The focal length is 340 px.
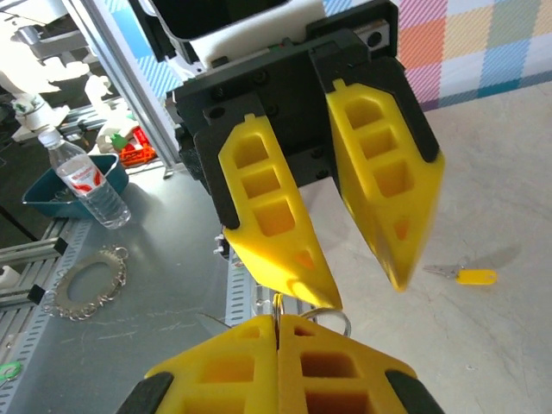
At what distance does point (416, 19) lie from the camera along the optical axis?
2.119 ft

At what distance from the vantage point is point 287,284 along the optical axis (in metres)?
0.103

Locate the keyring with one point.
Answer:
[326,316]

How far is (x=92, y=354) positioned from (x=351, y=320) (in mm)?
398

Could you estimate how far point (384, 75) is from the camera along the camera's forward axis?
11.6 centimetres

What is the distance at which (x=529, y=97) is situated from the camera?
669 millimetres

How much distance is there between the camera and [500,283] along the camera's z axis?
436 mm

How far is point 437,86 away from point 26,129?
4.271ft

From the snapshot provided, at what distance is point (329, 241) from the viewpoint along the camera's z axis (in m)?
0.553

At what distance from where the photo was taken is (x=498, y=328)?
40.0cm

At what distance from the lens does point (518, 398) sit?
1.152 feet

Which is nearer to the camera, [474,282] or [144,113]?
[474,282]

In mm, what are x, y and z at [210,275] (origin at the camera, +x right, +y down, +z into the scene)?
(-103, 113, 569)

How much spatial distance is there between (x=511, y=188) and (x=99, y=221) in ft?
2.496

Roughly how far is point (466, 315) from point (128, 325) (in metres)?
0.489

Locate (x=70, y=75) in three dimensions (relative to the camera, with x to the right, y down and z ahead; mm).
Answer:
(-644, -424, 1072)

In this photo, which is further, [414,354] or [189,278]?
[189,278]

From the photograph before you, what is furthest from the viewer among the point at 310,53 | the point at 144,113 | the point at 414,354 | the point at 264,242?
the point at 144,113
